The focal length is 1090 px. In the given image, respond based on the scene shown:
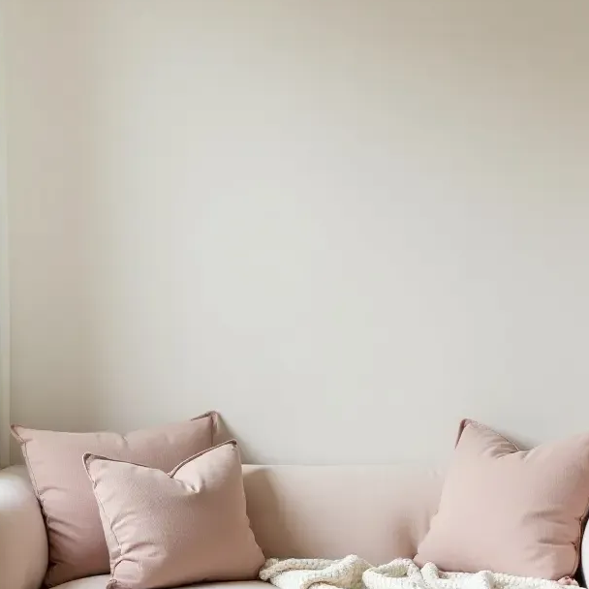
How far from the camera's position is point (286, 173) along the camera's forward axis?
3396mm

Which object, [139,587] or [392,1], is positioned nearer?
[139,587]

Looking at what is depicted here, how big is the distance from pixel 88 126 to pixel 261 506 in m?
1.29

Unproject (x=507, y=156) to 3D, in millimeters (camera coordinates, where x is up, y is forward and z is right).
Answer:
(424, 3371, 655)

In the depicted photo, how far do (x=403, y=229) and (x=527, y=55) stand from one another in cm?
65

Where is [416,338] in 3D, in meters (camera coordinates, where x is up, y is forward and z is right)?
(-0.14, 3.37, 0.38)

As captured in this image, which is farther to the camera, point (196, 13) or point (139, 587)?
point (196, 13)

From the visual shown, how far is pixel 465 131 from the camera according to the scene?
3.38 m

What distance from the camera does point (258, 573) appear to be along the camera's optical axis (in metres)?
2.98

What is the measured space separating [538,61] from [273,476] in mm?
1501

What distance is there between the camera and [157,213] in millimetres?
3412

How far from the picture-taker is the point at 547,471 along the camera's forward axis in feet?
9.53

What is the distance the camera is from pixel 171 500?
9.35 ft

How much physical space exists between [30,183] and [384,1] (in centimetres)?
123

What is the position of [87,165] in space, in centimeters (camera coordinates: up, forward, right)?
(40, 343, -64)

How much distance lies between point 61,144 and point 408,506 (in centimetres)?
154

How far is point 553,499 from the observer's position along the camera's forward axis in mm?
2861

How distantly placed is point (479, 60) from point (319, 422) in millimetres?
1220

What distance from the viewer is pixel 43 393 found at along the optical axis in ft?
11.2

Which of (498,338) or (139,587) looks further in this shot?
(498,338)

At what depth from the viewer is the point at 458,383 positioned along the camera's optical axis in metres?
3.35
